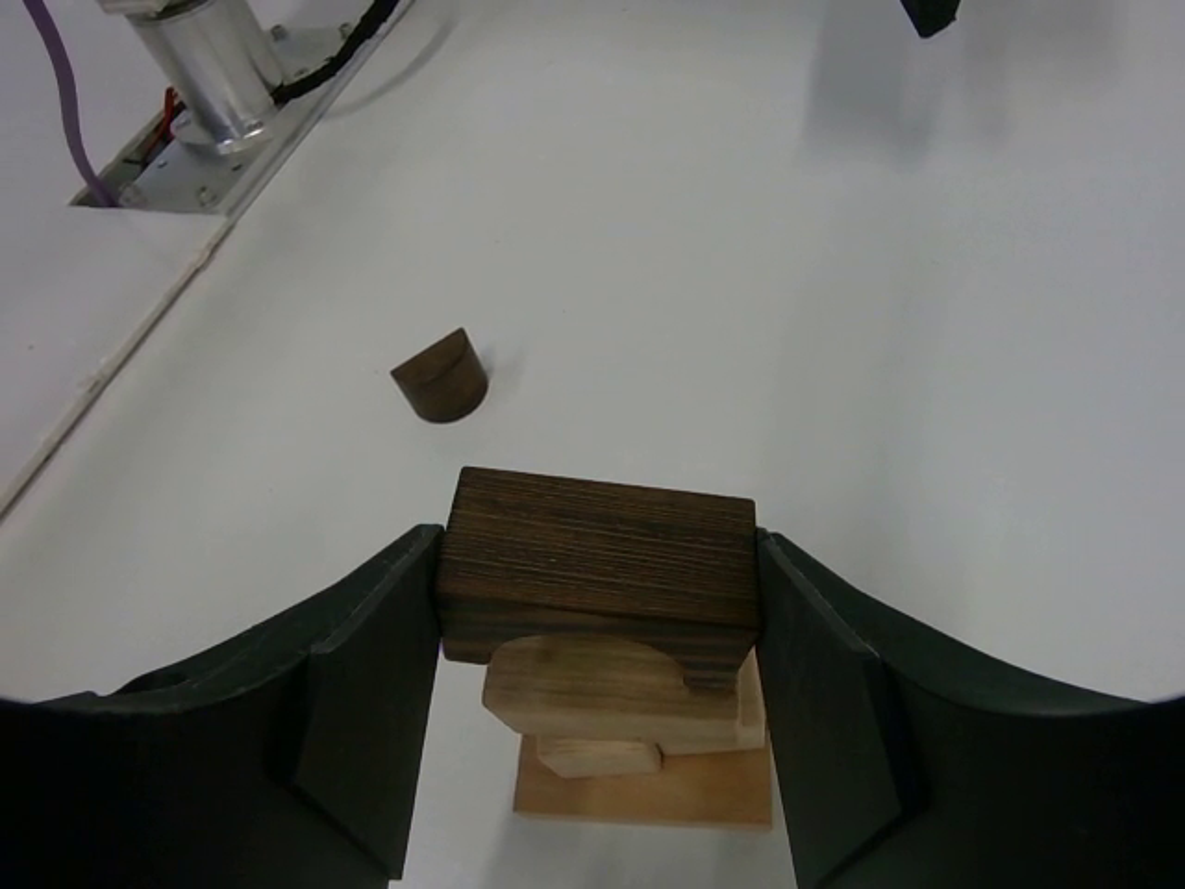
the dark brown round wood block located at (x=441, y=380) depth from viewpoint (inches) = 11.5
the dark brown arch-shaped wood block located at (x=545, y=556) depth from viewpoint (inches) = 5.3
object width the dark brown round wood block located at (x=441, y=380) (inches) = 1.3
the dark brown round wood block located at (x=441, y=380) → the dark brown arch-shaped wood block located at (x=545, y=556) length (inches) = 6.8
